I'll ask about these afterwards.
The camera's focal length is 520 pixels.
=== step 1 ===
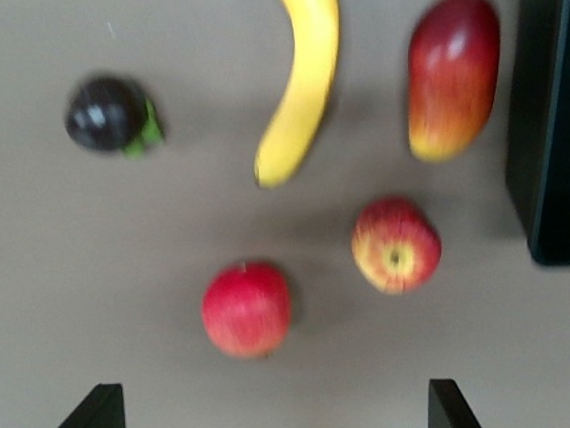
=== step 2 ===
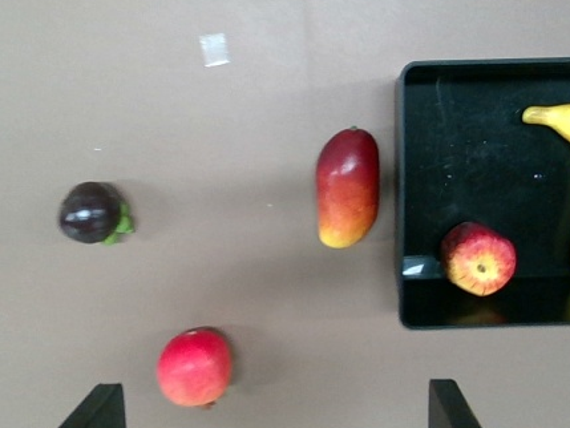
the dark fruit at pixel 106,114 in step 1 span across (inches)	3
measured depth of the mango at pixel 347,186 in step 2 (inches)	19
